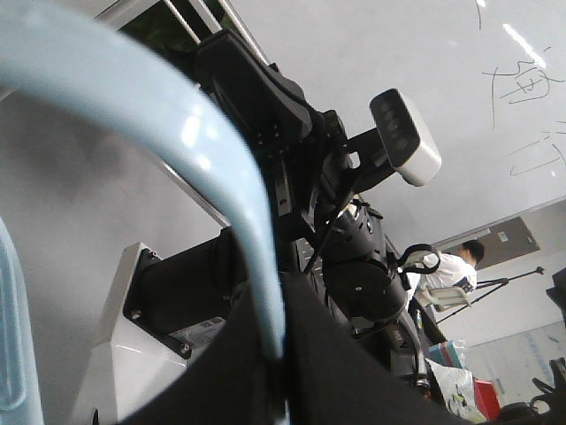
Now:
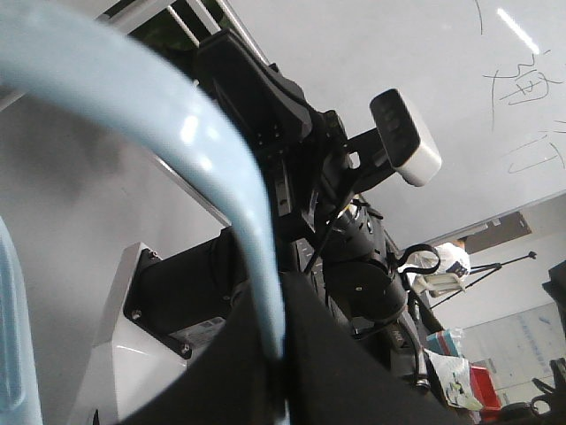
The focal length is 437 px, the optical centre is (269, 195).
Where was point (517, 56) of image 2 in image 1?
[517, 53]
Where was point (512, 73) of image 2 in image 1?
[512, 70]
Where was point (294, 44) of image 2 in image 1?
[292, 39]
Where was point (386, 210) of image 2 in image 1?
[385, 210]
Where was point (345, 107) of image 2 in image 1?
[344, 106]
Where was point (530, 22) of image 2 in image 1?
[529, 18]
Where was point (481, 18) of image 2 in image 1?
[479, 13]
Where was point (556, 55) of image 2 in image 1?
[557, 53]
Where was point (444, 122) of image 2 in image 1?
[443, 121]
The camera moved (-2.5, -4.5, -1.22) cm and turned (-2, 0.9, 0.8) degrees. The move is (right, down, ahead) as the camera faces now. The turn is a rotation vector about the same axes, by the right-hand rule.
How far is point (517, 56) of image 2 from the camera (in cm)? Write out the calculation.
Same point in image 1: (517, 53)
Lens distortion: small
Corrected for the turn = (517, 53) rotated by (2, -0.9, -0.8) degrees = (509, 34)
Shift in y = 34 − 56 = -22 px
Pixels from centre = 34 − 195 = -161 px
Depth = (focal length × move down − pixels from centre × move ahead) ÷ shift = (437 × (-4.5) − (-161) × (-1.22)) ÷ (-22) = (-1966.5 − 196.42) ÷ (-22) = -2162.92 ÷ (-22) = 98.3 cm
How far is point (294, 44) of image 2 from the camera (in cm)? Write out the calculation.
Same point in image 1: (292, 39)
Lens distortion: small
Corrected for the turn = (292, 39) rotated by (2, -0.9, -0.8) degrees = (283, 21)
Shift in y = 21 − 44 = -23 px
Pixels from centre = 21 − 195 = -174 px
Depth = (focal length × move down − pixels from centre × move ahead) ÷ shift = (437 × (-4.5) − (-174) × (-1.22)) ÷ (-23) = (-1966.5 − 212.28) ÷ (-23) = -2178.78 ÷ (-23) = 94.7 cm
